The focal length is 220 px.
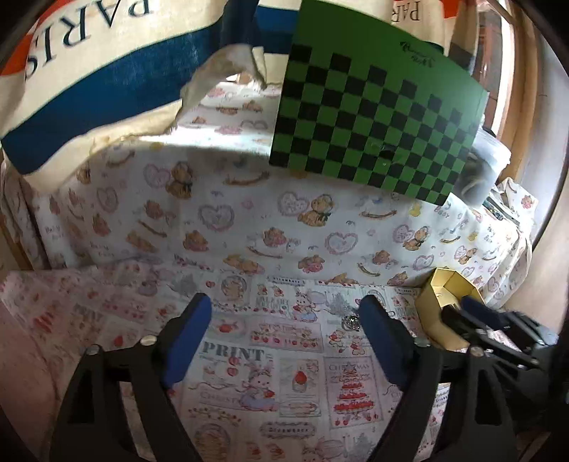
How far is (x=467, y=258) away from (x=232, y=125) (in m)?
0.394

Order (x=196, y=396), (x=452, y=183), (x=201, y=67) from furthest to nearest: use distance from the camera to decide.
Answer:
(x=452, y=183)
(x=196, y=396)
(x=201, y=67)

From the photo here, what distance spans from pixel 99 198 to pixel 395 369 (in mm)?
293

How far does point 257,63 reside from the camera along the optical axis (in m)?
0.122

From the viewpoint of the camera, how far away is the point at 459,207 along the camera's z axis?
0.200m

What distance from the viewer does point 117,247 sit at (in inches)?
8.84

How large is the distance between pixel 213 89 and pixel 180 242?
198 millimetres

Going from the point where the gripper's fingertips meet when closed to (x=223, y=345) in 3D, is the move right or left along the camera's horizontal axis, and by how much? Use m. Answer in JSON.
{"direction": "left", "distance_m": 0.053}

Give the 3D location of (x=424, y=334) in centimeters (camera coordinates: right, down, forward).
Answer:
(18.0, 12.4, 21.6)

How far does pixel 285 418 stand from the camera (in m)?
0.130

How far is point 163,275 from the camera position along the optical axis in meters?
0.223

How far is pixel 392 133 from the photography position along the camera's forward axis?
0.134 metres

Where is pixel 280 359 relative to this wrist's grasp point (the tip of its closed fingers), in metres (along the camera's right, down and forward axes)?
(-0.002, 0.074, 0.043)

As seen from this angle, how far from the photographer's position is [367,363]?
18.3cm

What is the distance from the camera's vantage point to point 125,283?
0.672ft

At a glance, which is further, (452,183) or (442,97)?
(452,183)

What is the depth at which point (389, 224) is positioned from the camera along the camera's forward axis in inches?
8.42

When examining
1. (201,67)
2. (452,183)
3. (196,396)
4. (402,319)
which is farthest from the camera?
(402,319)

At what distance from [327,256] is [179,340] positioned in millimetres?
194

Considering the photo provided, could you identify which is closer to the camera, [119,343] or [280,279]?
[119,343]

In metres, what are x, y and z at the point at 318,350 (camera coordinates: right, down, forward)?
(0.035, 0.109, 0.189)

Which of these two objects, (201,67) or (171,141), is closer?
(201,67)

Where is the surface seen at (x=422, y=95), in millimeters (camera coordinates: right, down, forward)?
(103, -105, 110)

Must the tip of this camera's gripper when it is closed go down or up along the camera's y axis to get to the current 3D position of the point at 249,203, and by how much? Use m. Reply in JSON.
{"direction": "up", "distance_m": 0.066}

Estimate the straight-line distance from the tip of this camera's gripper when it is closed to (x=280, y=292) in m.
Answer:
0.110

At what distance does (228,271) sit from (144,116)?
0.631 feet

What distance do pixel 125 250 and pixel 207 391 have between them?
203mm
